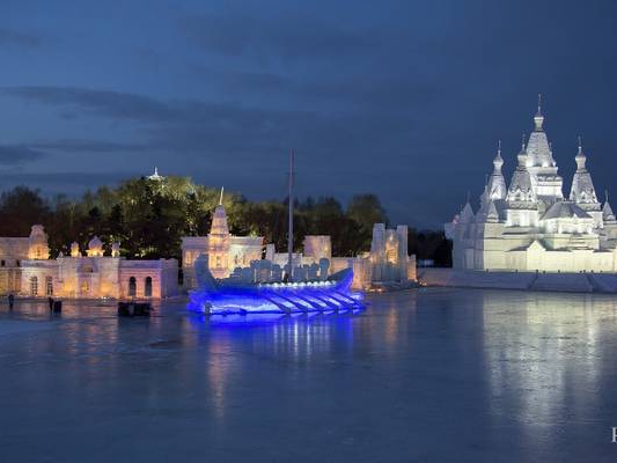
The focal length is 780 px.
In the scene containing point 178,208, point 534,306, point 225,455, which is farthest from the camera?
point 178,208

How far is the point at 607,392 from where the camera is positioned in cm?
1643

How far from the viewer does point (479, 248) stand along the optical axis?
65.8 meters

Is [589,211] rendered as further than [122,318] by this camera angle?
Yes

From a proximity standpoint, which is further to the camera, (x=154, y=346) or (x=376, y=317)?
(x=376, y=317)

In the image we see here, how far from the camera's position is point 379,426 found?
44.4 ft

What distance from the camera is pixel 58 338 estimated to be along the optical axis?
25050 millimetres

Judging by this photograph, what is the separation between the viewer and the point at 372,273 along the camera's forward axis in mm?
55034

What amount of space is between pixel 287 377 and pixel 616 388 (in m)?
7.25

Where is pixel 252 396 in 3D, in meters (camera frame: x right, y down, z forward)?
(-1.14, 3.38, 15.95)

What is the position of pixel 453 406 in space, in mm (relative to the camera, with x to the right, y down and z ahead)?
(2800, 3397, 15140)

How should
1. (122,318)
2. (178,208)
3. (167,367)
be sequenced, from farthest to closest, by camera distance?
(178,208) > (122,318) > (167,367)

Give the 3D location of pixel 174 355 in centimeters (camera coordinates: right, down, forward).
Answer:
(-368, 341, 2131)

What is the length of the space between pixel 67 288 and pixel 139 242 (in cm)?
1085

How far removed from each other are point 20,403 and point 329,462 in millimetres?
6996

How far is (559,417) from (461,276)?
47.2 metres

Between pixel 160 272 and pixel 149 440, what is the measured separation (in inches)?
1211

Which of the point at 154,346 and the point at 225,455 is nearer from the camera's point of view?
the point at 225,455

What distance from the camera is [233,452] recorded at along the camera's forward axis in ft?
39.0

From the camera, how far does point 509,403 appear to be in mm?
15296

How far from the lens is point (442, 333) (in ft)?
89.9

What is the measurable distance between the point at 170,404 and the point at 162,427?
1796 mm

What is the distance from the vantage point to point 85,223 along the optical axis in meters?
57.6
